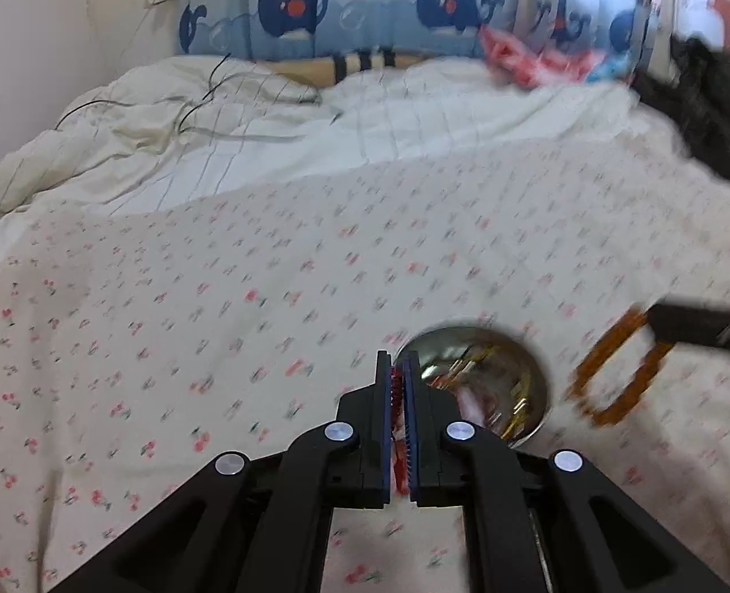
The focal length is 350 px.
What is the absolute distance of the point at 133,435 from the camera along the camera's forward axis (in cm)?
20.8

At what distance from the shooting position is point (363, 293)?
31.5 centimetres

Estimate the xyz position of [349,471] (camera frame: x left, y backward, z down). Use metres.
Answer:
(0.004, -0.073, 0.040)

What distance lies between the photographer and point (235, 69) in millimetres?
739

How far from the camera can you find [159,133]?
1.917ft

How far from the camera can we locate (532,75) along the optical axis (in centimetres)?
70.6

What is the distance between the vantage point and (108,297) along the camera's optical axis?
1.034 feet

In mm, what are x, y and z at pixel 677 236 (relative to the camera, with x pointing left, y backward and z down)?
(-411, -322, -73)

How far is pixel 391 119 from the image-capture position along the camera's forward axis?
592mm

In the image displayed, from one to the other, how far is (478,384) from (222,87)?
34.67 inches

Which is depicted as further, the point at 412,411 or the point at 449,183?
the point at 449,183

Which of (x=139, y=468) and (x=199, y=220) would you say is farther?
(x=199, y=220)

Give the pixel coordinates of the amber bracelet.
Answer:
(615,376)

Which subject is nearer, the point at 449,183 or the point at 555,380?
the point at 555,380

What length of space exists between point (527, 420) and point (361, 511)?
0.374ft

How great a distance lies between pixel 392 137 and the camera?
57.7 centimetres

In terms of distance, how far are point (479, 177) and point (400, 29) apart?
2.369 ft

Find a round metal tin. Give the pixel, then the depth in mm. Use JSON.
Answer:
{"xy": [533, 393], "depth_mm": 197}

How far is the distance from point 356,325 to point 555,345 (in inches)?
6.42
